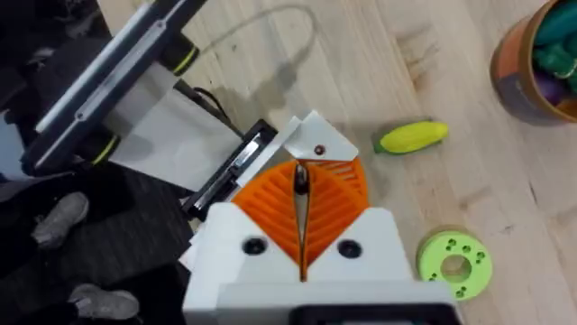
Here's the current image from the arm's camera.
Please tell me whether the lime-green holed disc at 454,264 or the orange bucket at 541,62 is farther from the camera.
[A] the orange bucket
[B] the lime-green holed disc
B

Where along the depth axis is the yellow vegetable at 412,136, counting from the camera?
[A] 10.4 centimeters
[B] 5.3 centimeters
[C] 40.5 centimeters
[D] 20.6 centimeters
C

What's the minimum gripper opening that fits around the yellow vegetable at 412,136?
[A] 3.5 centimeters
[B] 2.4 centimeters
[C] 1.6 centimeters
A

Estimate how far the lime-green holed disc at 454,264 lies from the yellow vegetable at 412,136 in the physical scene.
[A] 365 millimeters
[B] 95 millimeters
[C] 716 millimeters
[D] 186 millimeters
D

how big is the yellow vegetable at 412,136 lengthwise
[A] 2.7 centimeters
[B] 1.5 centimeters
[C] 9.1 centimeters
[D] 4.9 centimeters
C

